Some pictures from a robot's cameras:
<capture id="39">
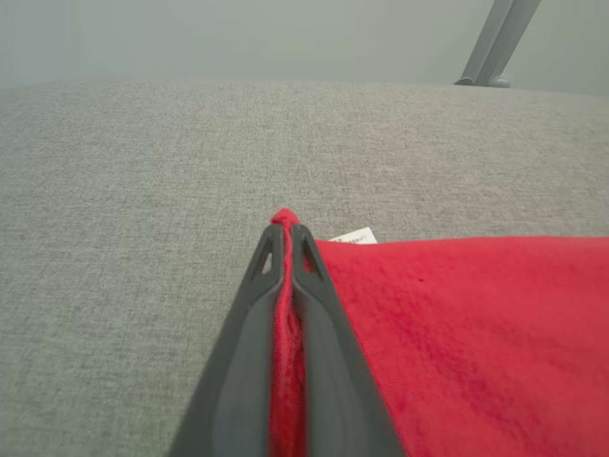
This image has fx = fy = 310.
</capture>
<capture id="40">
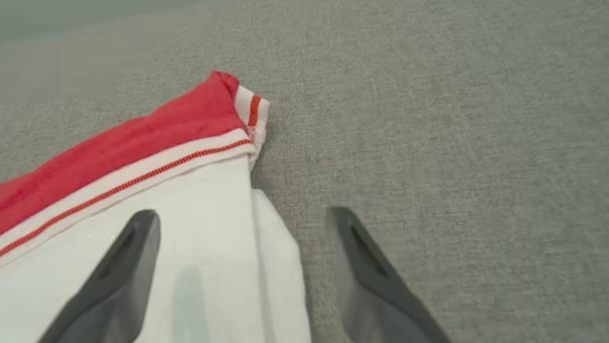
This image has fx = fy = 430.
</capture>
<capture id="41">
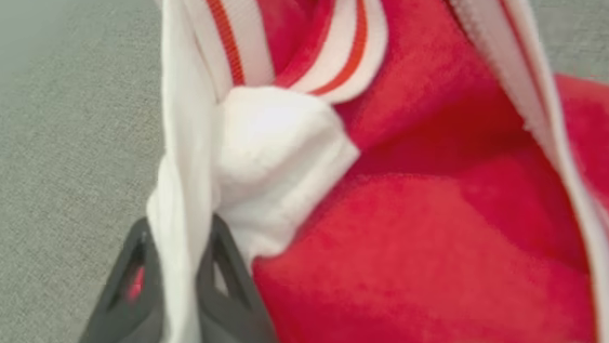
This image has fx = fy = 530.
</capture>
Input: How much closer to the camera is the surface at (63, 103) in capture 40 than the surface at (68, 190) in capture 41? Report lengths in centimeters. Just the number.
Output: 3.5
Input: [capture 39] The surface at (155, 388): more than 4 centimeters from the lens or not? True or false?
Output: True
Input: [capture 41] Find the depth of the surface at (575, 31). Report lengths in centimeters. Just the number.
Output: 22.4
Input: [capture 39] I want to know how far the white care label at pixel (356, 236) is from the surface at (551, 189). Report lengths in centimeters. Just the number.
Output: 11.4
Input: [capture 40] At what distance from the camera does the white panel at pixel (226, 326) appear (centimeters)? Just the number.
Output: 12.1
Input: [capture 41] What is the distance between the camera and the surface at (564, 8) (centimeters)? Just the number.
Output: 23.5
